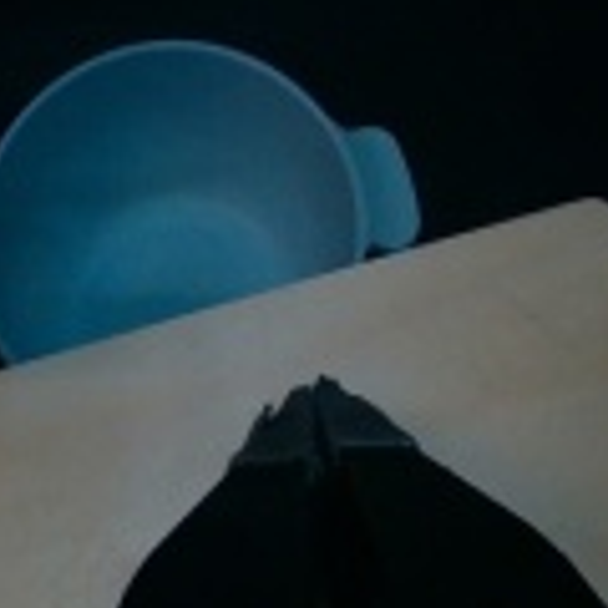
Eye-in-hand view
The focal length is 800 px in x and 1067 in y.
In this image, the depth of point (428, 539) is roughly 9.2 centimeters.
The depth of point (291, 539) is 9.4 centimeters.
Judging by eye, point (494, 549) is 8.9 centimeters from the camera.
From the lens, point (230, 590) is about 8.3 centimeters away.
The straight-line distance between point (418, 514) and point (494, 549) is 1.1 centimeters.
